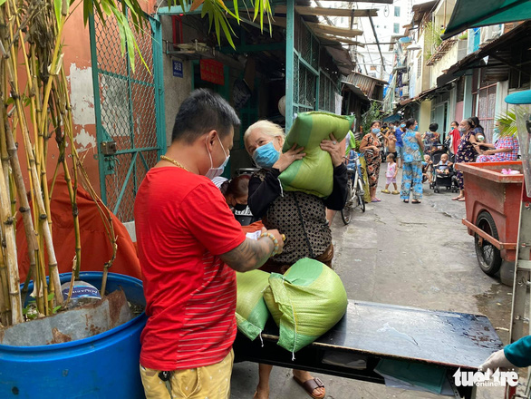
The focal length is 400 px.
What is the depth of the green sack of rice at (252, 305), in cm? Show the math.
Endpoints: (253, 270), (251, 340)
True span ≈ 33.9 cm
Span in the image = √((253 − 251)² + (340 − 270)²) = 70 px
Depth = focal length × true span / span in the image = 400 × 33.9 / 70 = 193.7 cm
